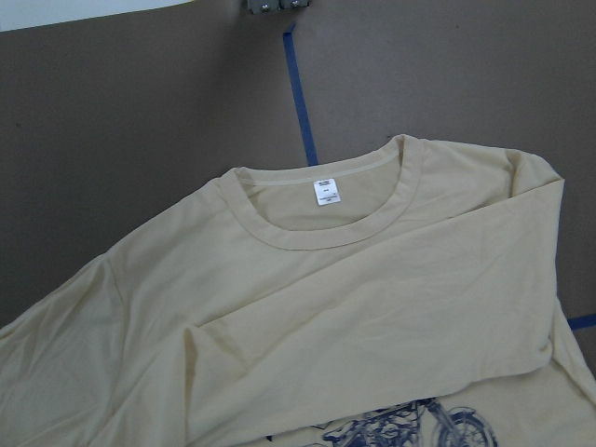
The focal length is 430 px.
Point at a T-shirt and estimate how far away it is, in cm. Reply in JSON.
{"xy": [387, 314], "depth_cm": 37.6}
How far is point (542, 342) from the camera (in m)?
0.371
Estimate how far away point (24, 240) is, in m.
0.389
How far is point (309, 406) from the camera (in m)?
0.352
